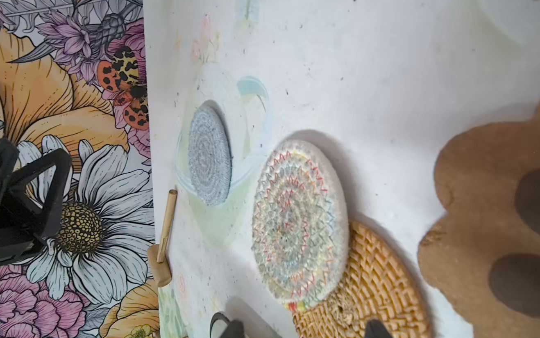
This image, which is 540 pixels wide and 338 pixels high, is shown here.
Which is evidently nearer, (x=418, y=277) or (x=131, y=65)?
(x=418, y=277)

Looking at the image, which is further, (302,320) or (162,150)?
(162,150)

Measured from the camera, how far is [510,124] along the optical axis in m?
0.085

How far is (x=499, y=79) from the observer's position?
9.2 centimetres

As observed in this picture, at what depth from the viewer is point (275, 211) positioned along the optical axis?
20.7 cm

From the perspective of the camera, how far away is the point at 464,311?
10.0cm

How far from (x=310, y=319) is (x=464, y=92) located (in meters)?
0.157

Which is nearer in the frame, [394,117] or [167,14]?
[394,117]

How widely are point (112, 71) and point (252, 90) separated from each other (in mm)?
478

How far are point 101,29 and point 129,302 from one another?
0.540m

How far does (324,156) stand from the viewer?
0.162 m

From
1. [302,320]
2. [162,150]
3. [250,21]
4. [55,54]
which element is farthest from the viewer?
[55,54]

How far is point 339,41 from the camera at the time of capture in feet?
0.509

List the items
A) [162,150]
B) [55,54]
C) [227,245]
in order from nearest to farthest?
[227,245] < [162,150] < [55,54]

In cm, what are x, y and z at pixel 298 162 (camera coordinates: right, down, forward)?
(2.0, -0.3, 18.1)

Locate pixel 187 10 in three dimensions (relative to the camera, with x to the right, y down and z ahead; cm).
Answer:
(-9.8, -17.9, 35.6)

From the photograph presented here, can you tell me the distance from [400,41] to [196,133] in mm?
261

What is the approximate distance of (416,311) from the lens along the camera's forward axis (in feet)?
0.382

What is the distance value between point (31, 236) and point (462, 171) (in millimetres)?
354

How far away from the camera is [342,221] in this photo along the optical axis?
0.471 ft

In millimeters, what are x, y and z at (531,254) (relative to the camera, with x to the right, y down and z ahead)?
(87, 27, 81)

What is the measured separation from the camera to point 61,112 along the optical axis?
562 millimetres

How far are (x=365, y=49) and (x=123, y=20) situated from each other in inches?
23.84
